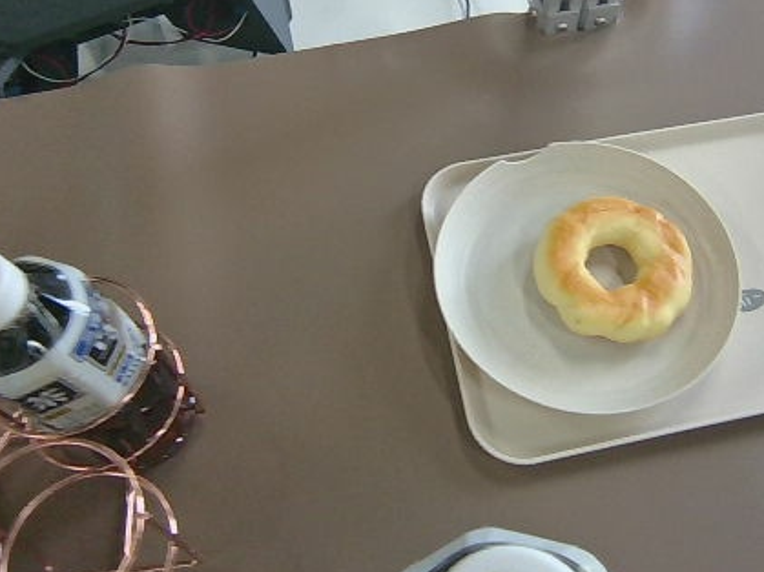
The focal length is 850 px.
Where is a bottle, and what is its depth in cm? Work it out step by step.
Pixel: (39, 339)
Edge pixels: (26, 411), (98, 293)
Size in the image = sqrt((98 - 26)^2 + (411 - 293)^2) = 138 px
Actual size ≈ 5.9 cm
Depth = focal length * actual size / size in the image = 850 * 5.9 / 138 = 36.3 cm
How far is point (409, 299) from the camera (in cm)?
56.2
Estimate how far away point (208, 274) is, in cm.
56.8
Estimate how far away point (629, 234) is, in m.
0.559
